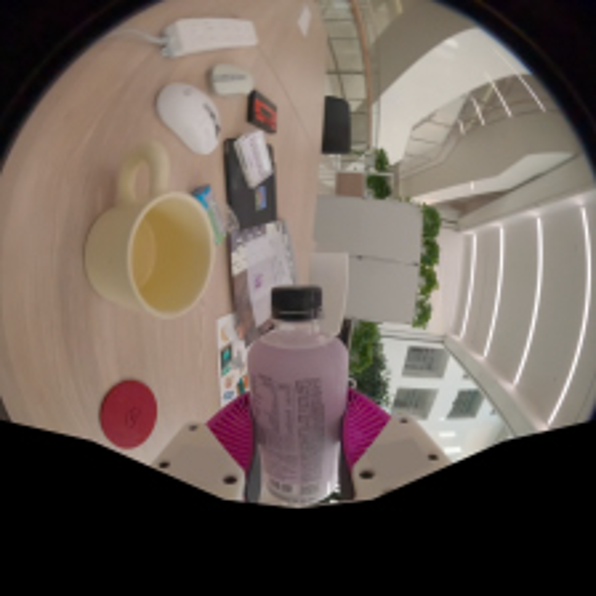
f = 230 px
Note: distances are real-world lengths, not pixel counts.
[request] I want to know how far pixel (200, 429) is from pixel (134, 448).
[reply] That's roughly 20.4 cm.
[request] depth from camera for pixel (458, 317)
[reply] Pixel (458, 317) sits about 593.0 cm away.
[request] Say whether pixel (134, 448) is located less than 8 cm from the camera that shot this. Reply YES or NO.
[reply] NO.
